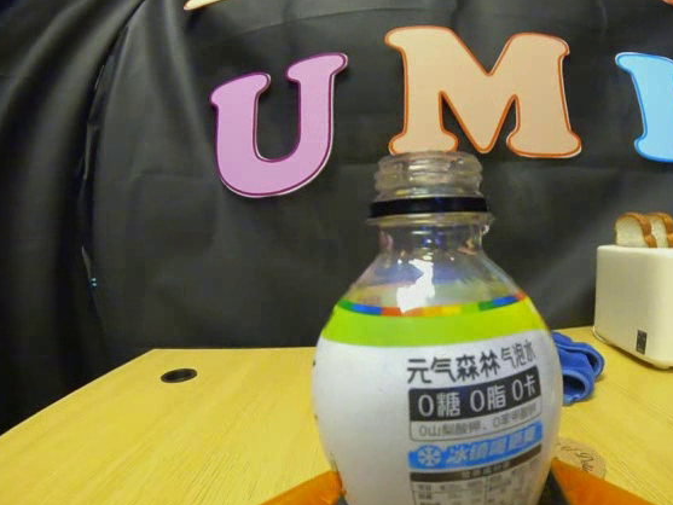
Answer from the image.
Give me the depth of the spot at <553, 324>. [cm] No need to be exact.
66 centimetres.
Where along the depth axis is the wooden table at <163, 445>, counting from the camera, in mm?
I'd estimate 325 millimetres.
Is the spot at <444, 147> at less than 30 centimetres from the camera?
No.
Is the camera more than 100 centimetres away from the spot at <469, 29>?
No.
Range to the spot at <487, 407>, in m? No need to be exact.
Somewhere near 0.07 metres.
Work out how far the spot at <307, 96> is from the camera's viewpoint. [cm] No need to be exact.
Around 74 centimetres.
